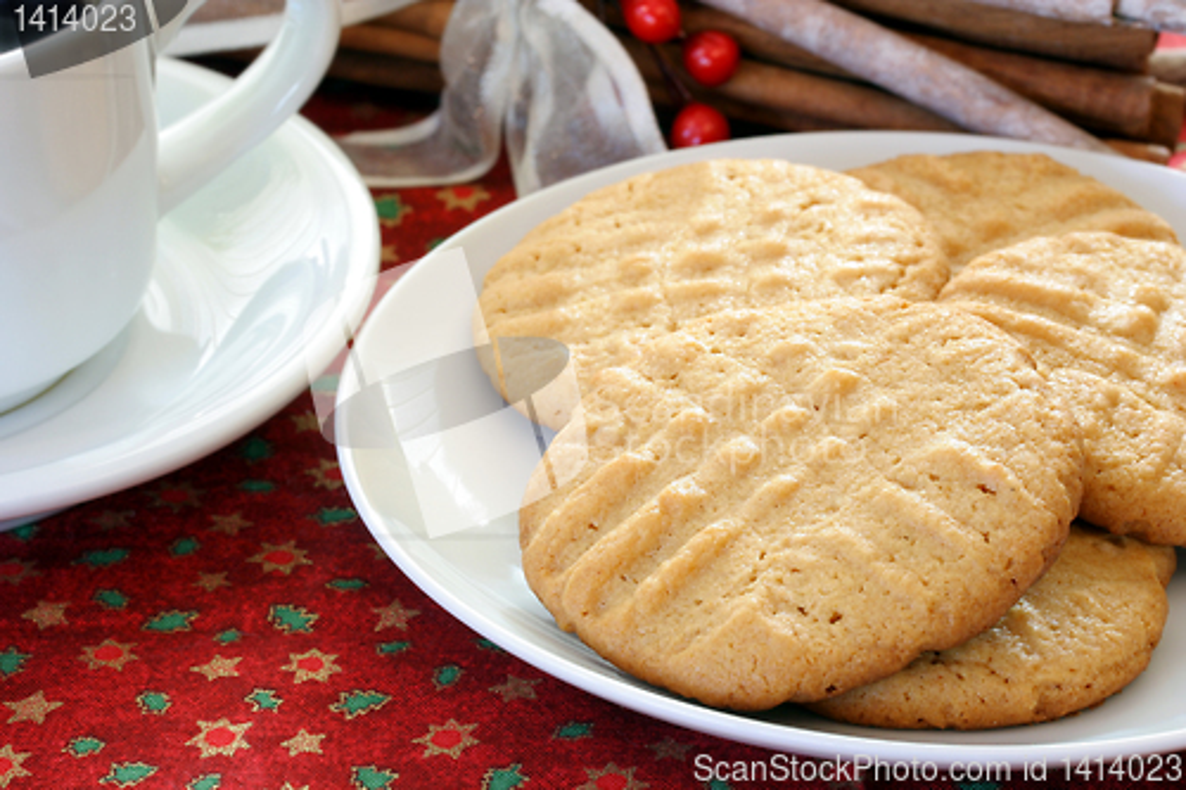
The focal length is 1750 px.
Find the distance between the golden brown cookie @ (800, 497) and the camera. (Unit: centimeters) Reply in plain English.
The range from the camera to the golden brown cookie @ (800, 497) is 22.5 centimeters.
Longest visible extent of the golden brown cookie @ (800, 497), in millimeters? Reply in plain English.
At its longest, the golden brown cookie @ (800, 497) measures roughly 73 millimeters.
